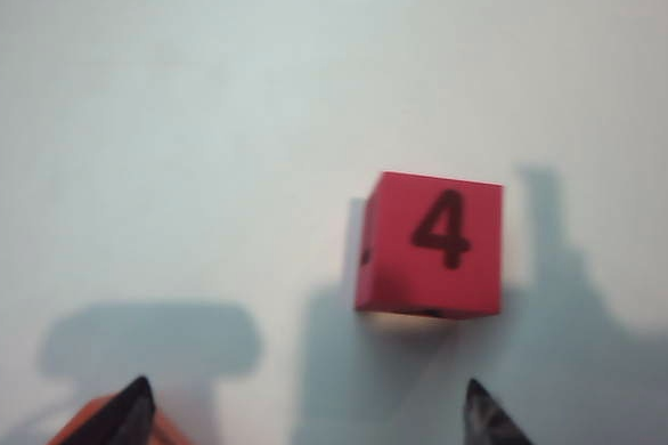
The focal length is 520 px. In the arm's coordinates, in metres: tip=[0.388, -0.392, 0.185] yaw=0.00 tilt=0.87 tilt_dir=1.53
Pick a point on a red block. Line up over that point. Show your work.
Red block: pixel (431, 235)
Spot straight below the gripper: (317, 392)
Offset right in the image ≈ 0.042 m
Offset up in the image ≈ 0.056 m
Image right, in the arm's axes = (cos(yaw), sin(yaw)) = (cos(0.00), sin(0.00)) = (1.000, 0.000)
Image up, in the arm's axes = (-sin(yaw), cos(yaw)) = (0.000, 1.000)
Move = offset right × image right + offset up × image up = 0.042 × (1.000, 0.000) + 0.056 × (0.000, 1.000) = (0.042, 0.056) m
New position = tip + move = (0.388, -0.392) + (0.042, 0.056) = (0.430, -0.336) m
Length of the move = √(0.042² + 0.056²) = 0.070 m
Lined up already (within 0.02 m)? 0.070 ≥ 0.02, so no
